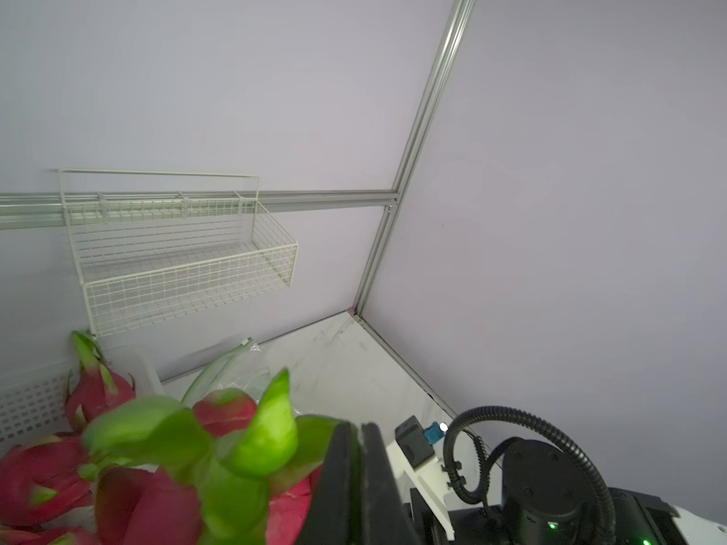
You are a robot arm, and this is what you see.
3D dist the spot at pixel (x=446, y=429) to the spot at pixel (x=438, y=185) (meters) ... 0.613
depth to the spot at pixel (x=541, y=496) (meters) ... 0.244
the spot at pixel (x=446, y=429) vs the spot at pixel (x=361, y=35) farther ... spot at pixel (x=361, y=35)
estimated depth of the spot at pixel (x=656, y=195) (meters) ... 0.526
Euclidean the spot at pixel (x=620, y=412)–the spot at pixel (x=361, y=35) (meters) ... 0.841
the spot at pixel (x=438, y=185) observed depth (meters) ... 0.793
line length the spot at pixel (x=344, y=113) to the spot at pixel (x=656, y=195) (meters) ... 0.572
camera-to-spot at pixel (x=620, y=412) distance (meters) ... 0.620
